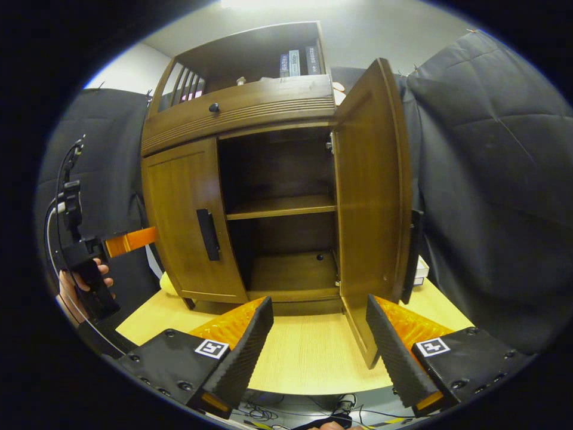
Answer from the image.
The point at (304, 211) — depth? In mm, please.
432 mm.

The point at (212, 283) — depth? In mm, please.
506 mm.

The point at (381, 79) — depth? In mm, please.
115 mm.

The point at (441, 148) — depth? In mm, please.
692 mm.

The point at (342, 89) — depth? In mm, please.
918 mm.

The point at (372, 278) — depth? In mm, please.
214 mm.

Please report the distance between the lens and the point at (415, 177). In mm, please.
916 mm.

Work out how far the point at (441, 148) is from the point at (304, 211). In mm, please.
887 mm.

